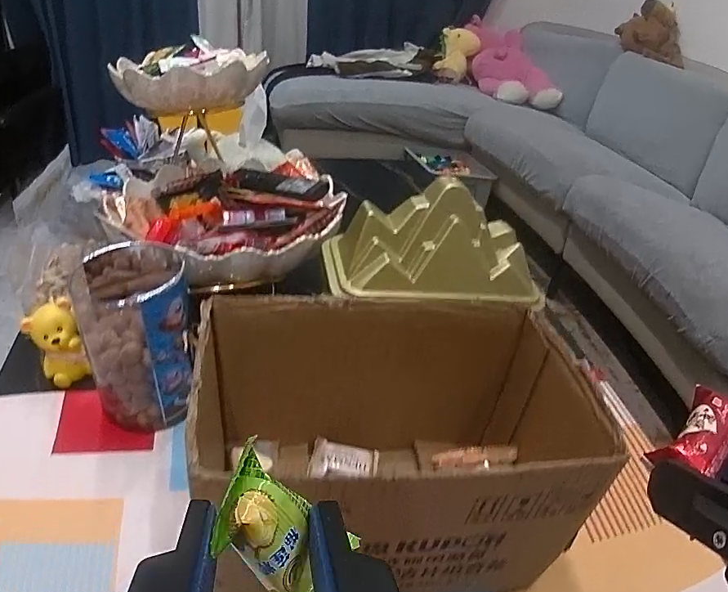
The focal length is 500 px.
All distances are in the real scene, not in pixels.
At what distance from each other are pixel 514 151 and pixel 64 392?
5.042ft

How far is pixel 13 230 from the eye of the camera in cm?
166.4

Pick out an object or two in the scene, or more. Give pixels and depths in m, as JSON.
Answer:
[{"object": "green snack packet", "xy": [266, 542], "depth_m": 0.099}]

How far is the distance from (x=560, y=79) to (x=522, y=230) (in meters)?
0.958

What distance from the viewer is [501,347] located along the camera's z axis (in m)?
0.370

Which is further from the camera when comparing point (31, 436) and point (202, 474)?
point (31, 436)

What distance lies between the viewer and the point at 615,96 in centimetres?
183.2

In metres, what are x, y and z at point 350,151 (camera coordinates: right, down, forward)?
(-0.035, -0.569, 1.931)

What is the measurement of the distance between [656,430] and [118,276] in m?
1.199

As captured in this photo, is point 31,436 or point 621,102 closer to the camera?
point 31,436

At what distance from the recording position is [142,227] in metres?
0.507

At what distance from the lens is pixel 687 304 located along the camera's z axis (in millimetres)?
899

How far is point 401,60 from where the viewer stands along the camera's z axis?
7.040 feet

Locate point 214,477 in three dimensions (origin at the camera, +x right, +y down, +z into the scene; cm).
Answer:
(-6.3, 7.6, 19.6)

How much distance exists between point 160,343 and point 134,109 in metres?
2.364

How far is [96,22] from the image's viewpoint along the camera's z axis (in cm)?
198.6

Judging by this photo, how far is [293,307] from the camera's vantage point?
0.326 m

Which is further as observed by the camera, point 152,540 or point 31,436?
point 31,436
